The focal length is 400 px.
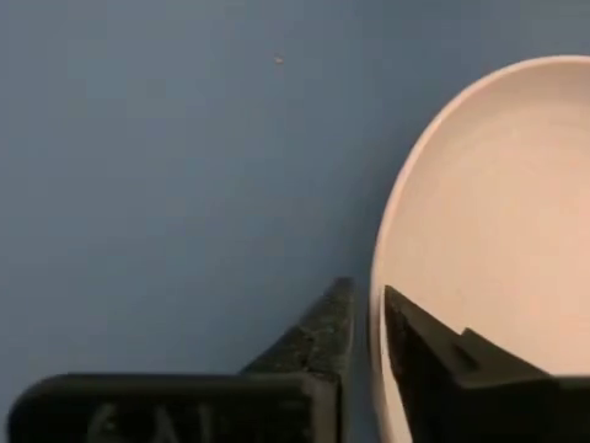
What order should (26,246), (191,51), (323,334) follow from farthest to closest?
(191,51)
(26,246)
(323,334)

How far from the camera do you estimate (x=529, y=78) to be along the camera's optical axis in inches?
5.30

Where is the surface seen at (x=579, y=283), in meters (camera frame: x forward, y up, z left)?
(0.138, -0.023, -0.104)

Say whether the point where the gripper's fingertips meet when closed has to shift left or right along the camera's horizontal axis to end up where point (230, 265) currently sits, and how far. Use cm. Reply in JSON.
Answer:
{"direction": "left", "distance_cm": 3.8}

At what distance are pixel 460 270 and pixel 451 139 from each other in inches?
1.72

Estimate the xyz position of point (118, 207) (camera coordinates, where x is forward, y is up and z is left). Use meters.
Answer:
(0.122, 0.004, 0.052)

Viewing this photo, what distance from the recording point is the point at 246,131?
5.41 inches

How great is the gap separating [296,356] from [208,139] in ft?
0.293

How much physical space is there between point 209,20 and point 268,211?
75 millimetres

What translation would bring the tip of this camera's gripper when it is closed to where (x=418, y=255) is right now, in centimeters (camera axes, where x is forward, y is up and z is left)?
(1.7, 0.9, -2.1)

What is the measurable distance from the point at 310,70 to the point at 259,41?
0.021 metres

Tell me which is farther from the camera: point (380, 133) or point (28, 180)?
point (380, 133)

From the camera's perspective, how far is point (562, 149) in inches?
5.76

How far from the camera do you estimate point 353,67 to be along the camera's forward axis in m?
0.154

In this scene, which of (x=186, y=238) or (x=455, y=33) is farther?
(x=455, y=33)

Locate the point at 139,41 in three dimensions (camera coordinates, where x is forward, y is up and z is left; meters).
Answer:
(0.140, 0.061, 0.052)

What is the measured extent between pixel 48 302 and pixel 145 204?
0.119ft

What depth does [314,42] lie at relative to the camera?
0.505 feet

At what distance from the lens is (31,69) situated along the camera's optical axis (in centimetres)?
13.0

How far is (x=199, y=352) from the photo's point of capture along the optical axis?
11.5cm

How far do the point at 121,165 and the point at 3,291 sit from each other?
4.6 cm

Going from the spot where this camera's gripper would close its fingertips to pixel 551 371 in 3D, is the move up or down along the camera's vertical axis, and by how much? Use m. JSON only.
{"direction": "down", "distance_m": 0.031}

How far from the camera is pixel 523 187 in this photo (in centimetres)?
14.1

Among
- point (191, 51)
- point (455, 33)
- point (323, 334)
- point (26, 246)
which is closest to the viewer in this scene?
point (323, 334)

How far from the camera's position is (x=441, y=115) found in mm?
117

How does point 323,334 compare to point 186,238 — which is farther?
point 186,238

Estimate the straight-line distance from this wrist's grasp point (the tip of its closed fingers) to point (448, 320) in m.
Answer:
0.035
